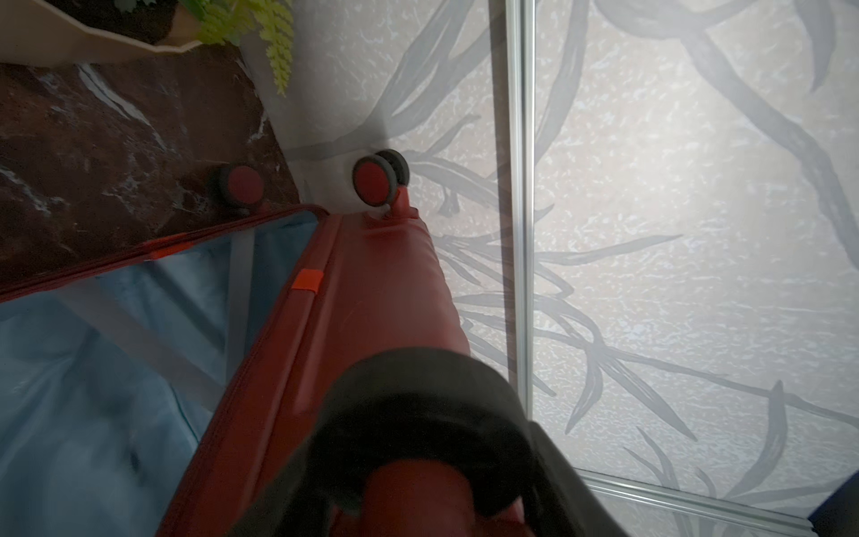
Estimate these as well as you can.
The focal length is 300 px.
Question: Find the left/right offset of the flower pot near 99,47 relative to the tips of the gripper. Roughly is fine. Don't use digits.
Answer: Left one hundred ninety-one millimetres

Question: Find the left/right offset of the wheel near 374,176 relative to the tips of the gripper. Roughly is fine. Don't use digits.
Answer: Left sixty-six millimetres

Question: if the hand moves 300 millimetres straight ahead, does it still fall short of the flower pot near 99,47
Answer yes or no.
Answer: No

